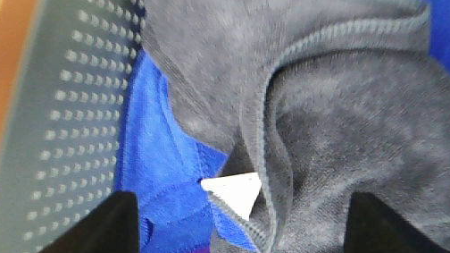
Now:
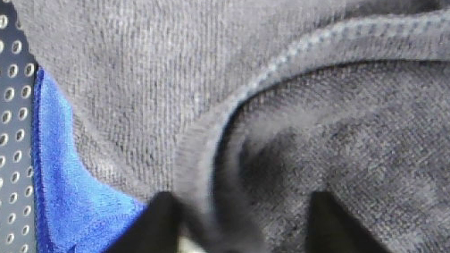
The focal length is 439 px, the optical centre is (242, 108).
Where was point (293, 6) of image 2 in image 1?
[324, 15]
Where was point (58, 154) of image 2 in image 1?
[139, 135]
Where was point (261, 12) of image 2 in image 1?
[306, 17]
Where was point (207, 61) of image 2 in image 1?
[273, 44]
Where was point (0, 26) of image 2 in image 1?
[122, 35]
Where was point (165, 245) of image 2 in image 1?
on the gripper
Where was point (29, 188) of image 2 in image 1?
[116, 160]
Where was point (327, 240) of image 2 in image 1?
on the gripper
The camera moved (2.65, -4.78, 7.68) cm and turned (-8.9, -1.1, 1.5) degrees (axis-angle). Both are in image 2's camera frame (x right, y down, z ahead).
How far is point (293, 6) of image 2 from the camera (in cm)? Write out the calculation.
Same point in image 1: (324, 15)
Lens distortion: small
With the camera's turn undone = (324, 15) rotated by (8.9, 1.1, -1.5) degrees = (333, -62)
Disparity in y = -62 - 6 = -68 px
Pixels from centre = -62 - 108 = -170 px
Depth = (focal length * move down - pixels from centre * move ahead) / disparity = (439 * (-4.78) - (-170) * 7.68) / (-68) = (-2098.42 - (-1305.6)) / (-68) = -792.82 / (-68) = 11.7 cm
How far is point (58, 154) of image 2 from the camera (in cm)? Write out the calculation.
Same point in image 1: (139, 135)
Lens distortion: small
With the camera's turn undone = (139, 135) rotated by (8.9, 1.1, -1.5) degrees = (148, 69)
Disparity in x = 148 - 58 = 90 px
Pixels from centre = 148 - 242 = -94 px
Depth = (focal length * move right - pixels from centre * move ahead) / disparity = (439 * 2.65 - (-94) * 7.68) / 90 = (1163.35 - (-721.92)) / 90 = 1885.27 / 90 = 20.9 cm
